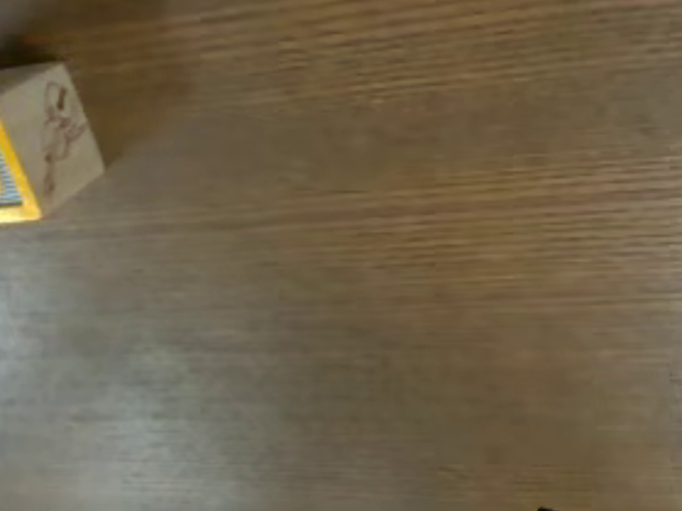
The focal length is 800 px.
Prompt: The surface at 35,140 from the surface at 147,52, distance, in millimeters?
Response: 34 mm.

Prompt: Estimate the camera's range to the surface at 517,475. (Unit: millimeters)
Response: 239 mm.

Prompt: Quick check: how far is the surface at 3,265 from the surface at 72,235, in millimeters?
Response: 29 mm.

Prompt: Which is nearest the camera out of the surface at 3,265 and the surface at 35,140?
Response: The surface at 35,140.

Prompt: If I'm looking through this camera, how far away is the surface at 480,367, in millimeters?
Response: 224 mm.

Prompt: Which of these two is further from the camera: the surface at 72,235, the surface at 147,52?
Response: The surface at 72,235.

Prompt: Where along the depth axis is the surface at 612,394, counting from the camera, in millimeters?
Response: 216 mm.

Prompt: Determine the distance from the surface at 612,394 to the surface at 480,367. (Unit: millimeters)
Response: 38 mm.

